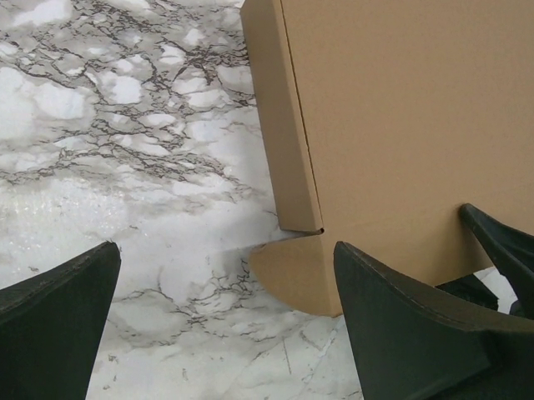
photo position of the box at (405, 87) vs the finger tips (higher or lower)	higher
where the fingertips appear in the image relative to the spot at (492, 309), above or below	above
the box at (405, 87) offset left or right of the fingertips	right 127 millimetres
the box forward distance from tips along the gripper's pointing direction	153 millimetres
